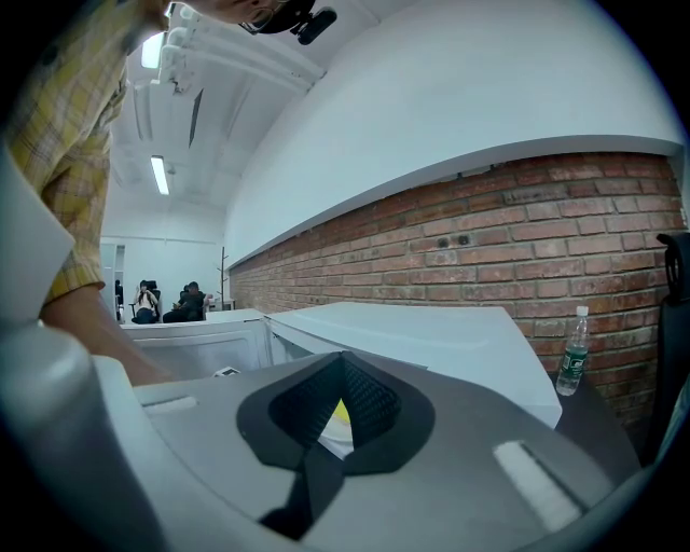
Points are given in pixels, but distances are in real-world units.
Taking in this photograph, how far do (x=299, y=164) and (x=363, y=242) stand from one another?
2.394 feet

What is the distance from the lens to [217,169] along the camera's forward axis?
221.7 centimetres

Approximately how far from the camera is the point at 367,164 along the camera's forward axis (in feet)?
1.876

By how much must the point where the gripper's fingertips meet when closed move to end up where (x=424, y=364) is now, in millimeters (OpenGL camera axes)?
(76, -28, -18)

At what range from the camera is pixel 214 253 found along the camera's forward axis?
3452 millimetres

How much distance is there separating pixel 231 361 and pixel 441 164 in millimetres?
746

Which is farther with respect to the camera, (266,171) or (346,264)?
(266,171)

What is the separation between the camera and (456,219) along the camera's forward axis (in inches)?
18.51

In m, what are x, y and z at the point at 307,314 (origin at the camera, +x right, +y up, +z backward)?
(-0.085, -0.092, -0.356)

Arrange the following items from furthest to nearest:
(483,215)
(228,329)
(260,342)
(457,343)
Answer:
(483,215) > (260,342) > (228,329) > (457,343)

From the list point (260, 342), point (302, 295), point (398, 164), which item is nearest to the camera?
point (260, 342)

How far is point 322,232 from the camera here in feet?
3.155

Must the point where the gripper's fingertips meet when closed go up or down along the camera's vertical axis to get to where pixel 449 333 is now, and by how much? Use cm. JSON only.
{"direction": "down", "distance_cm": 2.4}

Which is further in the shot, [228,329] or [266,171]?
[266,171]

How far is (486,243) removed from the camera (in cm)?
40.9

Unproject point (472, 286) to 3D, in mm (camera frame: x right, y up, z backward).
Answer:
(406, -41, -442)

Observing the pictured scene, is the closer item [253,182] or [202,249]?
[253,182]

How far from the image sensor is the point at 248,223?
175.8cm

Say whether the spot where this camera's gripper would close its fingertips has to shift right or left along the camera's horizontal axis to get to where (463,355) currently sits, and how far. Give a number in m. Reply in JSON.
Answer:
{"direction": "right", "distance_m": 0.118}

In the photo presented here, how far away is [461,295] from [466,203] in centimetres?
30.8

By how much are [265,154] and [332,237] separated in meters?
1.571

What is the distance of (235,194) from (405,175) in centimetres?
357.1

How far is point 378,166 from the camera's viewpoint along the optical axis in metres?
0.536

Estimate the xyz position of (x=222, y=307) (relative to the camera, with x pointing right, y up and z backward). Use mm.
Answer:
(-2259, -635, -2556)

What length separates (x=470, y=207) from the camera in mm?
435

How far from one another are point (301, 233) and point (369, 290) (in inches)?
27.26

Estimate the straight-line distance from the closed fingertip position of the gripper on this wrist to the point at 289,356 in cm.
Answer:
31.0
